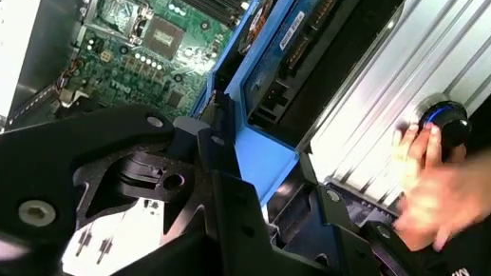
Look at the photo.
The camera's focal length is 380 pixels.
**How wide does the processor chip located at (164, 37) measure? (Unit: mm)**
42 millimeters

**Depth of the processor chip located at (164, 37) from the viewer? (Unit: mm)**
459 millimeters

